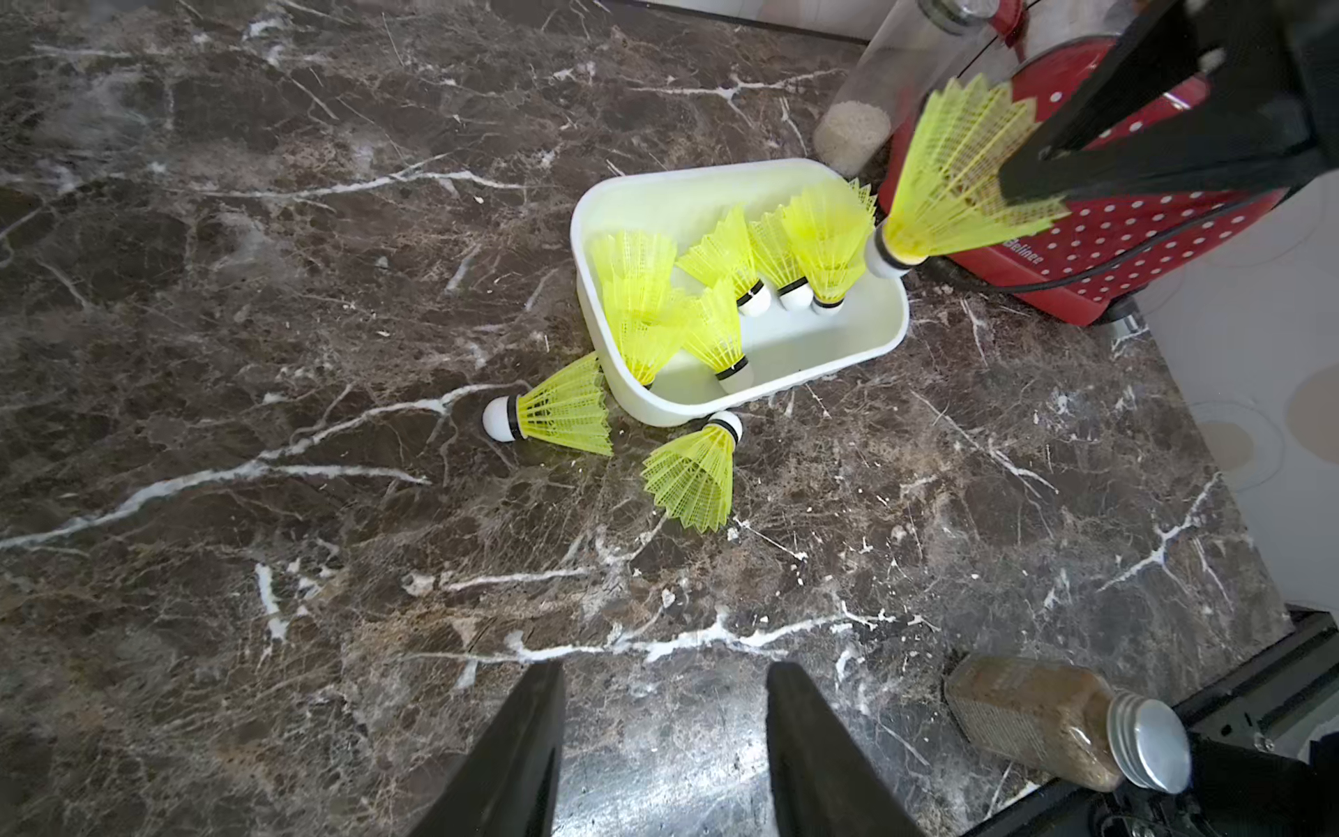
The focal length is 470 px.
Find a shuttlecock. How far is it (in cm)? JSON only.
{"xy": [560, 413], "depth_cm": 28.1}
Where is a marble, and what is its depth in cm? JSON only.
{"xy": [295, 184], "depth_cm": 31.6}
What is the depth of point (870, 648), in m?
0.341
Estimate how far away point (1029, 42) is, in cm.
35.9
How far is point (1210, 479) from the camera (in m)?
0.518
